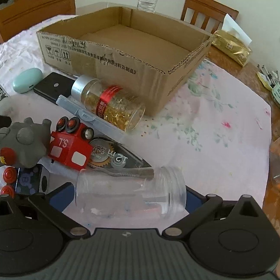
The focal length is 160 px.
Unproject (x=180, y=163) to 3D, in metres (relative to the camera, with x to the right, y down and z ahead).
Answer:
(0.050, 0.029, 0.192)

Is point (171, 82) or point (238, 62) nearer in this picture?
point (171, 82)

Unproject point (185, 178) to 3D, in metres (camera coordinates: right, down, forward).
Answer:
(0.054, 0.045, 0.183)

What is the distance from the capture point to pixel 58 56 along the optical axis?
0.705 ft

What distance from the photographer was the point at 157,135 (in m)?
0.21

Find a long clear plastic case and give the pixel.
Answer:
[89, 114]

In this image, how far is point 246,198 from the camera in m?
0.07

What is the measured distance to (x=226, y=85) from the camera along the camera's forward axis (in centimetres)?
30.0

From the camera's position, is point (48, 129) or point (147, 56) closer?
point (48, 129)

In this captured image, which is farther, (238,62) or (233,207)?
(238,62)

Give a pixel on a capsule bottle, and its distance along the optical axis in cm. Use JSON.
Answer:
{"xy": [110, 101], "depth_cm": 17.0}

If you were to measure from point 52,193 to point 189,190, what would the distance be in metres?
0.10

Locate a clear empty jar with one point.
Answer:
(130,191)

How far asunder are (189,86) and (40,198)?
10.93 inches

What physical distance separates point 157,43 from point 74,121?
29.3 centimetres

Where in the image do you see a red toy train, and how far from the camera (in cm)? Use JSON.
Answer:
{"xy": [72, 148], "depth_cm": 13.8}

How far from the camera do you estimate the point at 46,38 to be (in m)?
0.19

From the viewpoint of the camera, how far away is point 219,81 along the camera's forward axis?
11.85 inches

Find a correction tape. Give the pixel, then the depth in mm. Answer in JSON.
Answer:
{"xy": [114, 156], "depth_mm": 172}

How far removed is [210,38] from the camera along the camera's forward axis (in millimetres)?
261

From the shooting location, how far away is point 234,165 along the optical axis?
0.666ft

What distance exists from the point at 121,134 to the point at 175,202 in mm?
73
